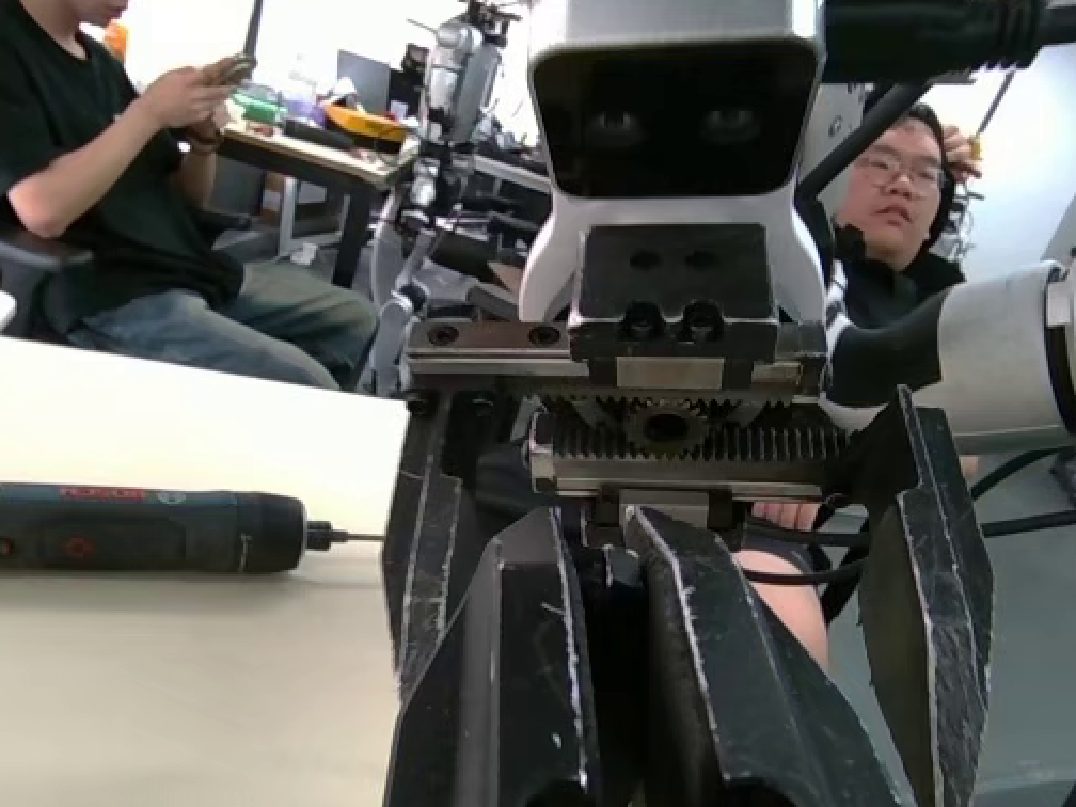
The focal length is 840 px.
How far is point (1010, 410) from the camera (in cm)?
28.1
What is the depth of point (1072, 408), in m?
0.270
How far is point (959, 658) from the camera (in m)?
0.104
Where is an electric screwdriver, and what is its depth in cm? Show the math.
Pixel: (82, 526)
Opposite edges: (111, 570), (113, 487)
Apparent size = sqrt((113 - 111)^2 + (570 - 487)^2) = 83 px
Real size ≈ 3.8 cm
Depth = focal length * real size / apparent size = 840 * 3.8 / 83 = 38.5 cm
